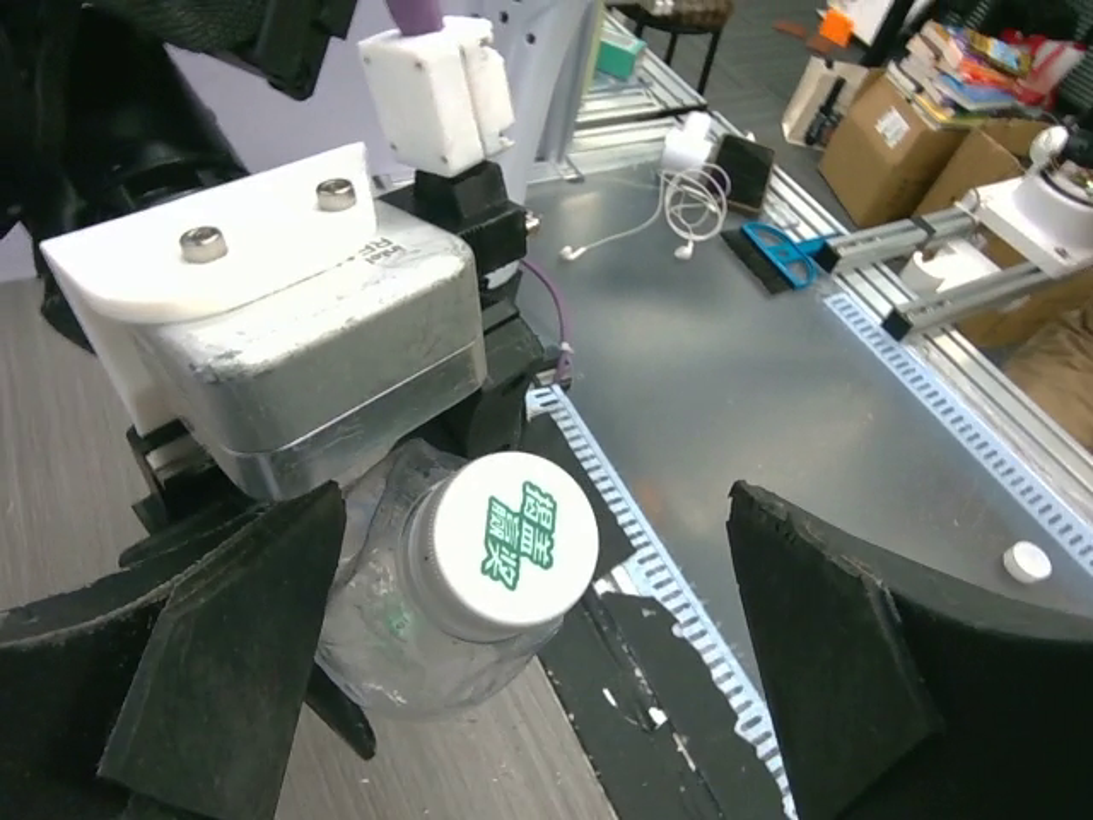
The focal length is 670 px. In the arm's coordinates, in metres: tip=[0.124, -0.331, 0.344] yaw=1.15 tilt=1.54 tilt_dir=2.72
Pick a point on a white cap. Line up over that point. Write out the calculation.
White cap: pixel (506, 537)
Spot straight below the gripper: (475, 776)
Gap right in the image ≈ -0.007 m, ignoring height (the point only appears right of the landing spot because of the viewpoint)
Gap up in the image ≈ -0.027 m, ignoring height (the point only appears above the landing spot because of the viewpoint)
Image right, in the arm's axes = (cos(yaw), sin(yaw)) = (cos(1.15), sin(1.15)) = (0.408, 0.913)
Image up, in the arm's axes = (-sin(yaw), cos(yaw)) = (-0.913, 0.408)
Move = gap right × image right + gap up × image up = -0.007 × (0.408, 0.913) + (-0.027) × (-0.913, 0.408) = (0.022, -0.017) m
Target = tip + move = (0.124, -0.331) + (0.022, -0.017) = (0.146, -0.348) m
Distance to move = √(0.022² + (-0.017)²) = 0.028 m
Lined up before the move (within 0.02 m)? 0.028 ≥ 0.02, so no
